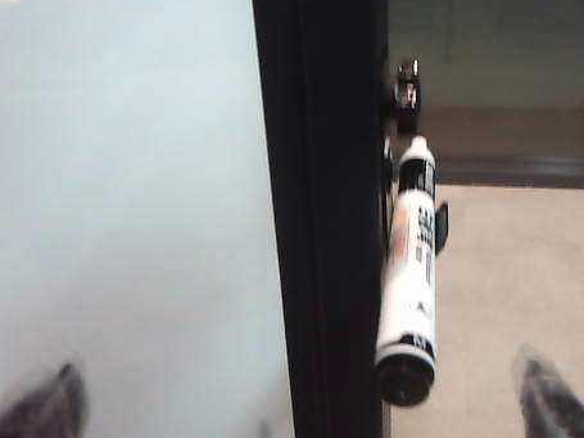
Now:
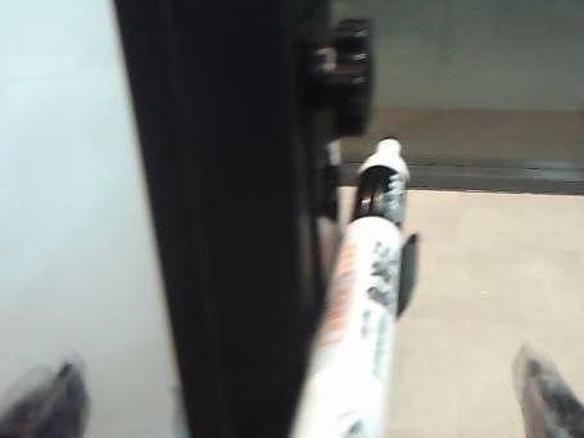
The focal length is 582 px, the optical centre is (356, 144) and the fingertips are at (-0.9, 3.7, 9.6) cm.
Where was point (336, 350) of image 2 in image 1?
[403, 268]
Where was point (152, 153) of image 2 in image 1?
[281, 150]
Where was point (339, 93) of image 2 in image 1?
[402, 113]
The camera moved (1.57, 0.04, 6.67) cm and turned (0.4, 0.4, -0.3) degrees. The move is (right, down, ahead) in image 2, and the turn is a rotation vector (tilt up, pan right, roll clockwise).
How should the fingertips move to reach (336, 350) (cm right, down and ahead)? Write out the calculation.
In image 1: (403, 268)
Lens distortion: small
Without the rotation = (403, 268) rotated by (-0.4, -0.4, 0.3) degrees = (398, 272)
Disparity in y = 272 − 350 = -78 px
Pixels from centre = 272 − 144 = 128 px
Depth = (focal length × move down − pixels from centre × move ahead) / disparity = (582 × 0.04 − 128 × 6.67) / (-78) = (23.28 − 853.76) / (-78) = -830.48 / (-78) = 10.6 cm
Right of the camera = (x − centre x) × depth / focal length = (336 − 356) × 10.6 / 582 = -0.4 cm
Down from the camera = (y − centre y) × depth / focal length = (350 − 144) × 10.6 / 582 = 3.8 cm
From the fingertips = (right, down, depth) − fingertips = (-0.4, 3.8, 10.6) − (-0.9, 3.7, 9.6) = (0.5, 0.1, 1.0) cm
Between the fingers? maybe
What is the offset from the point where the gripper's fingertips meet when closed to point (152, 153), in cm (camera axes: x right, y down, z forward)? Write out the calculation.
In image 1: (281, 150)
Lens distortion: small
Without the rotation = (281, 150) rotated by (-0.4, -0.4, 0.3) degrees = (277, 154)
Disparity in x = 277 − 152 = 125 px
Pixels from centre = 277 − 356 = -79 px
Depth = (focal length × move right − pixels from centre × move ahead) / disparity = (582 × 1.57 − (-79) × 6.67) / 125 = (913.74 − (-526.93)) / 125 = 1440.67 / 125 = 11.5 cm
Right of the camera = (x − centre x) × depth / focal length = (152 − 356) × 11.5 / 582 = -4.0 cm
Down from the camera = (y − centre y) × depth / focal length = (153 − 144) × 11.5 / 582 = 0.2 cm
From the fingertips = (right, down, depth) − fingertips = (-4.0, 0.2, 11.5) − (-0.9, 3.7, 9.6) = (-3.1, -3.5, 1.9) cm
Between the fingers? no
